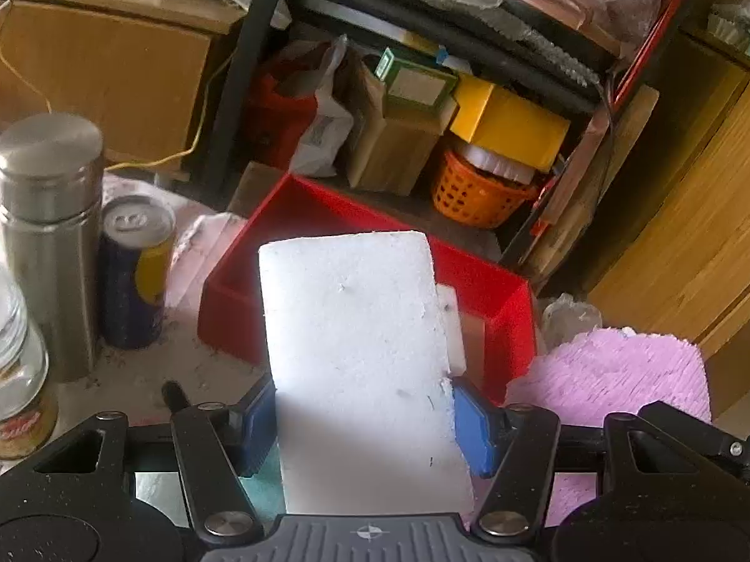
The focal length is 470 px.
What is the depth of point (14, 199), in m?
0.172
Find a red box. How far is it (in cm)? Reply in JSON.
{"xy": [299, 207], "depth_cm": 47.1}
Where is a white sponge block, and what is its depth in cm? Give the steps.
Position in the image: (354, 318)
Edges: (276, 387), (447, 368)
Size in pixels = sqrt((447 - 276)^2 + (387 - 368)^2) = 172 px
True size ≈ 4.7 cm
Depth = focal length * true size / size in pixels = 470 * 4.7 / 172 = 12.8 cm
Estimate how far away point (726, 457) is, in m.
0.113
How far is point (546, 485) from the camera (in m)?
0.069
